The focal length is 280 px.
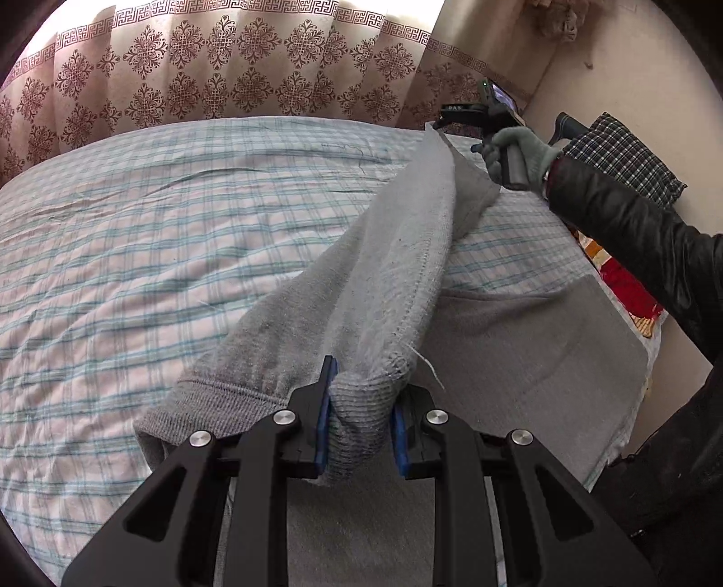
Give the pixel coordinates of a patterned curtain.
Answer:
(226, 68)

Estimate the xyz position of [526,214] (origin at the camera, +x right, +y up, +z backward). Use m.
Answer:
(0.377, 0.186, -0.522)

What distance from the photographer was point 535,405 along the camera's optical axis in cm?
23.4

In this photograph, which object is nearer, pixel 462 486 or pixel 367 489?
pixel 462 486

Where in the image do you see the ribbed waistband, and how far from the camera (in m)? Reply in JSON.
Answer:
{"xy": [362, 398], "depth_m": 0.092}

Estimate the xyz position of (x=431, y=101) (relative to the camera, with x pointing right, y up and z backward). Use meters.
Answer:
(0.269, 0.717, -0.811)

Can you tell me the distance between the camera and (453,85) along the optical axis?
76.6 centimetres

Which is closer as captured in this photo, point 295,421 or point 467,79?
point 295,421

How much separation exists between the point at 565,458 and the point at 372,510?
0.691 feet

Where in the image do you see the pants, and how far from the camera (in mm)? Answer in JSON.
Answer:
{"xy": [533, 343], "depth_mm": 295}

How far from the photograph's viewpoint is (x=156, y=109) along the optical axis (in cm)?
42.3

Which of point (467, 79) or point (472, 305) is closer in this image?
point (472, 305)

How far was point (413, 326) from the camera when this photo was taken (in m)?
0.105

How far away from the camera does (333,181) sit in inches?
15.48

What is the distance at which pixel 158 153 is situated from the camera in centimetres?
31.0

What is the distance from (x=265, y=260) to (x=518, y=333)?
0.990ft

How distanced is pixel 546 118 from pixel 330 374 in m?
1.448

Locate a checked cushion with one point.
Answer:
(628, 154)

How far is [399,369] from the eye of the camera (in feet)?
0.304

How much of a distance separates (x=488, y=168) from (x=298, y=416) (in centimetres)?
42.3

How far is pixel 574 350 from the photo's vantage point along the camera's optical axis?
30.2cm
